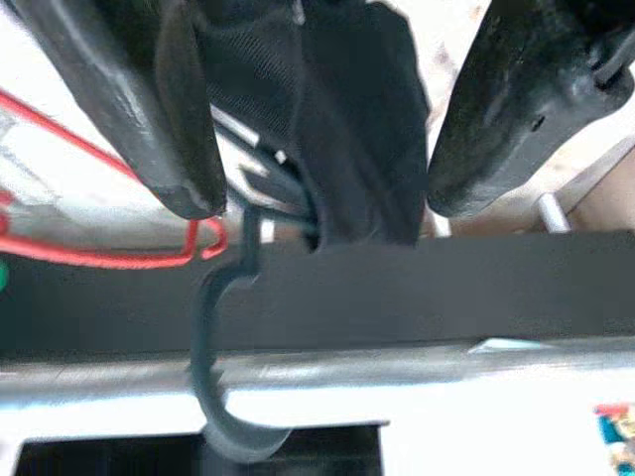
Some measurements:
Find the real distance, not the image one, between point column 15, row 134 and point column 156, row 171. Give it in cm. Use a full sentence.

The estimated distance from point column 156, row 171 to point column 15, row 134 is 122.9cm.

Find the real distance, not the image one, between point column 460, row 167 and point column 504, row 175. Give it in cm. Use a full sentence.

The estimated distance from point column 504, row 175 to point column 460, row 167 is 1.0cm.

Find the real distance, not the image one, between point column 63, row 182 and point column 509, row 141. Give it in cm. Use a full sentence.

The estimated distance from point column 509, row 141 to point column 63, row 182 is 135.8cm.

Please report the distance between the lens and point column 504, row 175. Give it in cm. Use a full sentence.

In this image, the depth of point column 504, row 175 is roughly 7.4cm.

